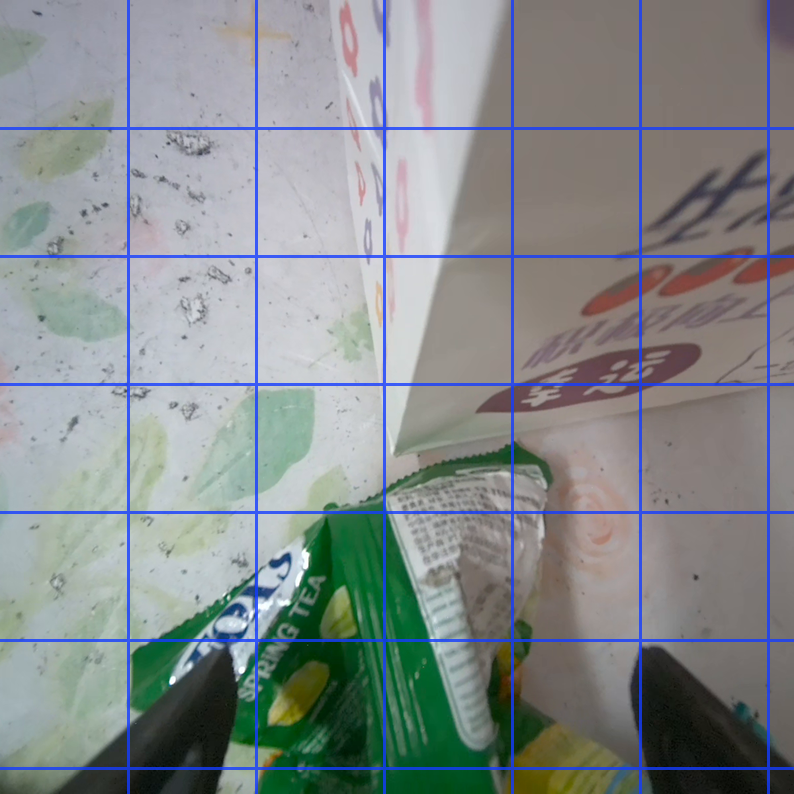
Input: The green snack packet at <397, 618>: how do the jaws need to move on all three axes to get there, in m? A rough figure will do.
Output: 0.01 left / 0.01 up / 0.00 forward
